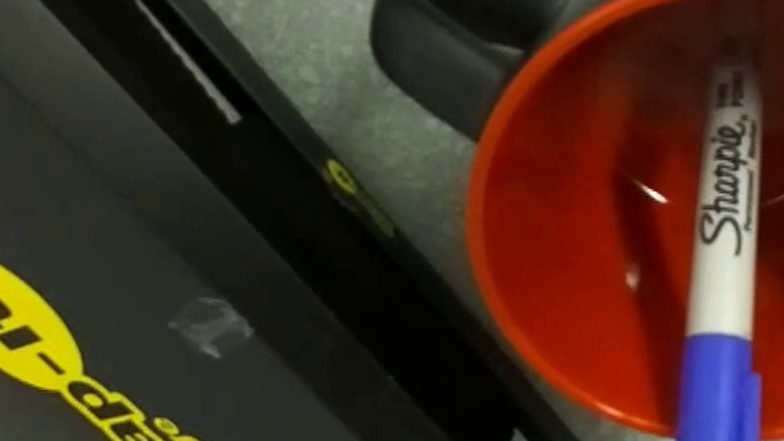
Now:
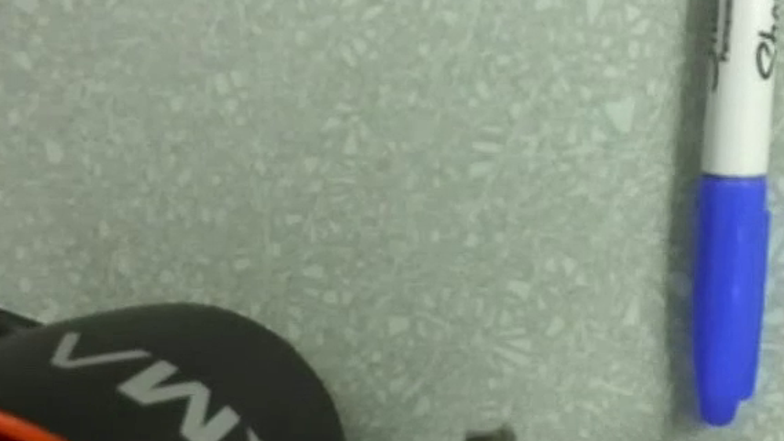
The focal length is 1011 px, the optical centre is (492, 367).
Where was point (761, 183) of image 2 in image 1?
out of view
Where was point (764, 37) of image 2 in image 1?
out of view
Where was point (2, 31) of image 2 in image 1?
out of view
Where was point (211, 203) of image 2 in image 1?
out of view
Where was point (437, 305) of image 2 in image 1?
out of view
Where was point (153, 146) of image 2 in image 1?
out of view
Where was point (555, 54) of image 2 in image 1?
out of view
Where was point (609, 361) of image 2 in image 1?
out of view
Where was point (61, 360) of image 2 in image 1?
out of view
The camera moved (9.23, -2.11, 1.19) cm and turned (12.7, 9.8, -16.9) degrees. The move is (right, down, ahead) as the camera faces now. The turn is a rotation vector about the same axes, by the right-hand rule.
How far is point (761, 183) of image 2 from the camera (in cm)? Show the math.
In image 1: out of view, so can't triangulate
Depth ~ 19.2 cm
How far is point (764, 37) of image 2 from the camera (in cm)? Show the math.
In image 1: out of view, so can't triangulate
Depth ~ 18.6 cm
